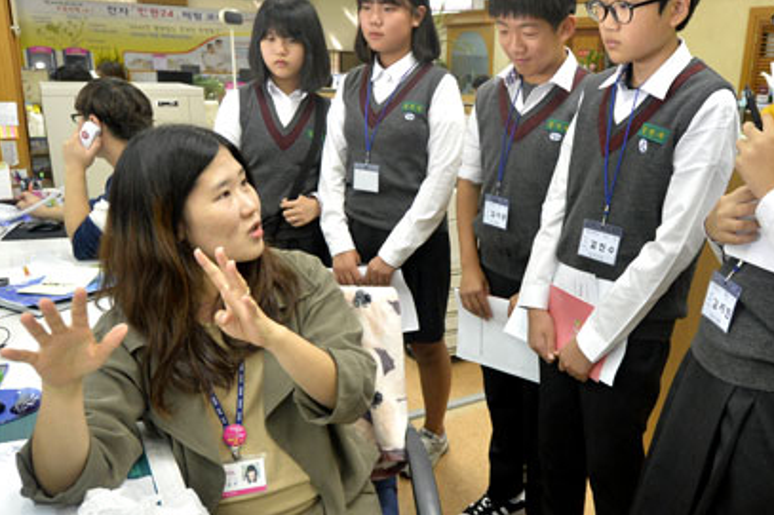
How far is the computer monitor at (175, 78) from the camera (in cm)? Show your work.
Edge pixels: (156, 75), (193, 78)
Actual size ≈ 27.6 cm
Size in pixels = sqrt((193 - 156)^2 + (78 - 75)^2) = 37 px
Focal length ≈ 610 px
Depth = focal length * actual size / size in pixels = 610 * 27.6 / 37 = 455.0 cm
